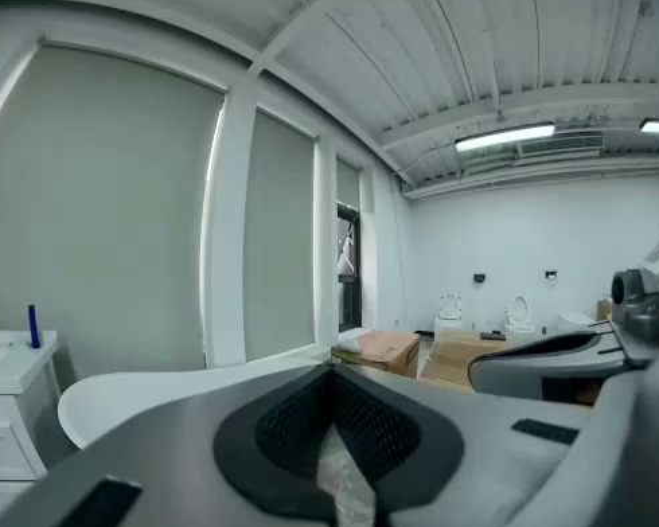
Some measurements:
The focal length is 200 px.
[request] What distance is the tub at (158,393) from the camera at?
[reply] approximately 2.4 ft
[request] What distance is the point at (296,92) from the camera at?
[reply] approximately 5.2 ft
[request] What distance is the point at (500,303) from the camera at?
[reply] approximately 8.6 ft
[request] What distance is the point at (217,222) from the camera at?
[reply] approximately 3.7 ft
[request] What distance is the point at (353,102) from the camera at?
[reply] approximately 6.1 ft
